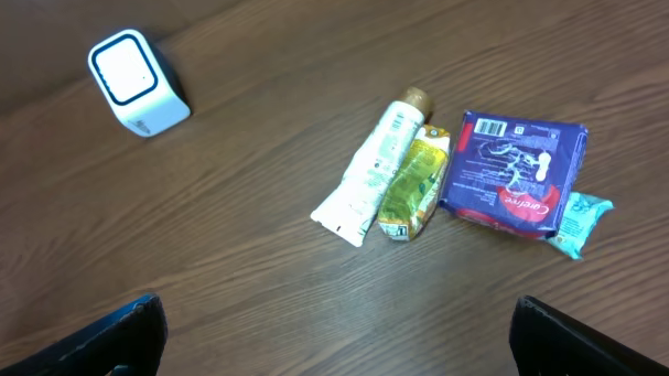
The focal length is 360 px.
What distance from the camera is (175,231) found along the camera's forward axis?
0.512 meters

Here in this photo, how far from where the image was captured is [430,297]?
1.417 feet

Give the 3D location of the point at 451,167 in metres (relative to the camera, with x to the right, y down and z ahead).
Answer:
(0.136, -0.024, 0.414)

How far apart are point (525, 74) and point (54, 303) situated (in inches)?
29.08

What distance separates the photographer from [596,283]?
403mm

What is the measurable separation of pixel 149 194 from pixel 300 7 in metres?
0.370

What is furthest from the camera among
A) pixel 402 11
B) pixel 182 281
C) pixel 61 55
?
pixel 61 55

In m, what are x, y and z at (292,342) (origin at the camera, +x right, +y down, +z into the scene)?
(-0.053, 0.194, 0.450)

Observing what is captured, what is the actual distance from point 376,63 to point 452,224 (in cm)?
25.1

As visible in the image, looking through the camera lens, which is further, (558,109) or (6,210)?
(6,210)

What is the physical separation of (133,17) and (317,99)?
0.319m

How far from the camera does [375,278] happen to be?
0.449 metres

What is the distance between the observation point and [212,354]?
464 millimetres

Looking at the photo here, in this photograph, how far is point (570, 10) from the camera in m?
0.481

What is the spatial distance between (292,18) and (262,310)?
43.6cm

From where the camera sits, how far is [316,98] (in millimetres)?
519

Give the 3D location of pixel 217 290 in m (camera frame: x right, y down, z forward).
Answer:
(-0.157, 0.138, 0.481)

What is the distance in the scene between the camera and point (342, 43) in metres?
0.533

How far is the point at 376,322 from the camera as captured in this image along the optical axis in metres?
0.437

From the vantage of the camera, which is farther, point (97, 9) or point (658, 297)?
point (97, 9)

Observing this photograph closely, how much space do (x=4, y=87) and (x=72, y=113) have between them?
11.2 centimetres

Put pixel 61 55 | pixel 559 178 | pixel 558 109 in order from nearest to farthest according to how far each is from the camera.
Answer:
1. pixel 559 178
2. pixel 558 109
3. pixel 61 55

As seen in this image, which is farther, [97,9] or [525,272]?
[97,9]
